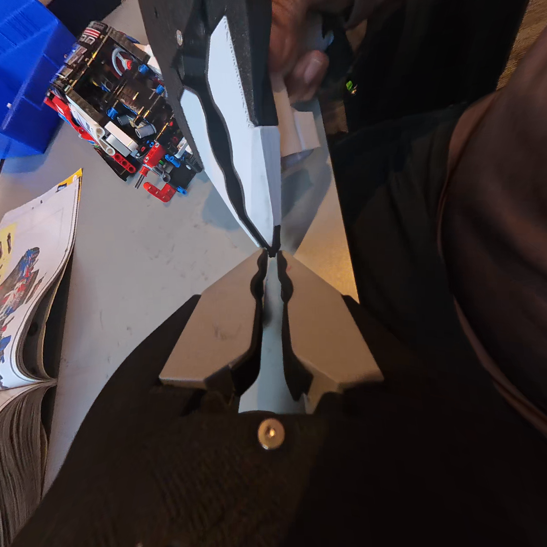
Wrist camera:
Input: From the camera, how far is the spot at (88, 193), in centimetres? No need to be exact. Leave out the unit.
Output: 29
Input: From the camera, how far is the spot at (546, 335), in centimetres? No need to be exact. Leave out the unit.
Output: 12
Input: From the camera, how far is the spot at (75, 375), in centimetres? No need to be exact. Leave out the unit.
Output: 21
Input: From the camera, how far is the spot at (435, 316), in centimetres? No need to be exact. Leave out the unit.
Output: 19
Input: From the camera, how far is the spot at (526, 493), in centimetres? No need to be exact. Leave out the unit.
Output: 15
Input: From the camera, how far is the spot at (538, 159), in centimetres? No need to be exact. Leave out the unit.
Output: 12
